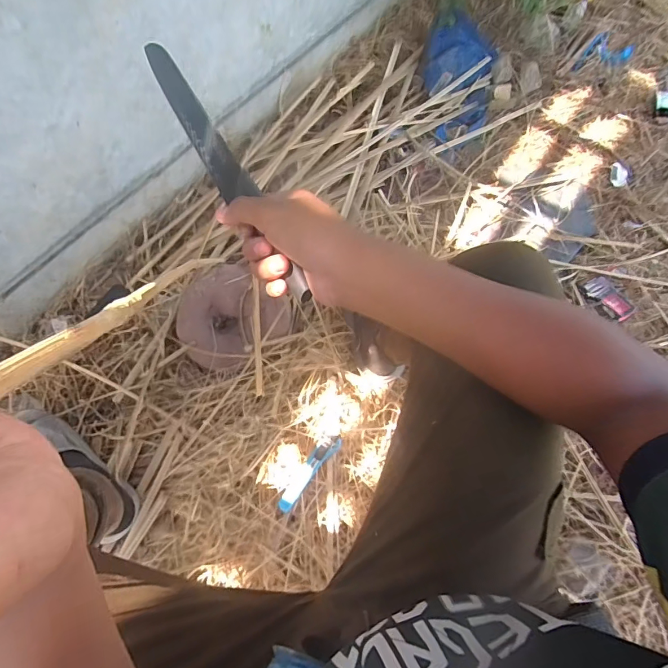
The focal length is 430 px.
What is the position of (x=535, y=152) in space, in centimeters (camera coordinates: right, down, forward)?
(48.9, -44.1, 104.4)

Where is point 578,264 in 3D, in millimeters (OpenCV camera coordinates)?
(507, -144, 894)

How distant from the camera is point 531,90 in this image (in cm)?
112.4

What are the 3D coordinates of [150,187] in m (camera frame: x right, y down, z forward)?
(-0.395, -0.315, 0.926)

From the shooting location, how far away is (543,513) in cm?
35.7

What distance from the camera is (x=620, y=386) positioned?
0.29m

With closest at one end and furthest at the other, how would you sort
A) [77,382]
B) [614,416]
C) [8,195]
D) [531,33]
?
1. [614,416]
2. [8,195]
3. [77,382]
4. [531,33]

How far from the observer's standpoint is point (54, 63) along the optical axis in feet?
2.13

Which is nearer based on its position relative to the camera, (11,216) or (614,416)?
(614,416)

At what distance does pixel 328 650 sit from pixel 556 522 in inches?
8.35

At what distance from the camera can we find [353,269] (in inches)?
12.02

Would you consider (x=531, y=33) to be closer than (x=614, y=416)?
No

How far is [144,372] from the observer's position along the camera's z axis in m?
0.81

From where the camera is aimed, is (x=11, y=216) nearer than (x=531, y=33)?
Yes

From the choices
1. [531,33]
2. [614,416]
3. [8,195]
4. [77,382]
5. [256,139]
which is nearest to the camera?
[614,416]

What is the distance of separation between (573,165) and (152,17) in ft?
3.06

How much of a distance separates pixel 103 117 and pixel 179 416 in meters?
0.55

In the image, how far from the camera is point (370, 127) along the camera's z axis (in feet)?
3.46

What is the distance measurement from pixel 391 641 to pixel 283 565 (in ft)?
1.45

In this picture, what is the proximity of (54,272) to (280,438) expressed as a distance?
1.866ft

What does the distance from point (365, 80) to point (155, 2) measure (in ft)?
1.91

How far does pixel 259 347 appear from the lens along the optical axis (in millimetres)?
767

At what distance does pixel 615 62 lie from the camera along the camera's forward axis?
1136 mm
